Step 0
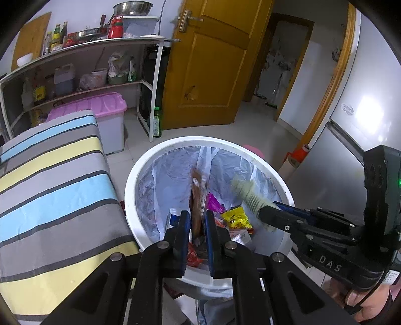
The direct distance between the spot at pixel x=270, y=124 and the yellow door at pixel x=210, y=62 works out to 56.9 inches.
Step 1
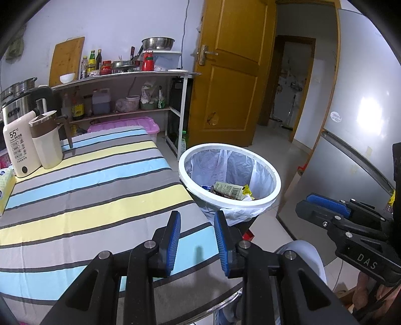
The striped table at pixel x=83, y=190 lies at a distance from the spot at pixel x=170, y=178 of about 7.0 inches.
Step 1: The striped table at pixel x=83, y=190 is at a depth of 9.1 inches.
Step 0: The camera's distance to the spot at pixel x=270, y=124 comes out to 79.0 inches.
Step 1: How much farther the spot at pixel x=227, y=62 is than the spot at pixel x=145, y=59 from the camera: 11.3 inches.
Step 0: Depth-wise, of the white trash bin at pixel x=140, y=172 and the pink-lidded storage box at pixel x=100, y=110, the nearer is the white trash bin.
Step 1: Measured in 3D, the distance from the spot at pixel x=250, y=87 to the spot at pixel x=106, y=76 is 49.1 inches.
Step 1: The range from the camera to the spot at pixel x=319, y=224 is 4.1 inches.
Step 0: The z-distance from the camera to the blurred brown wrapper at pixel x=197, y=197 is 5.2 inches.
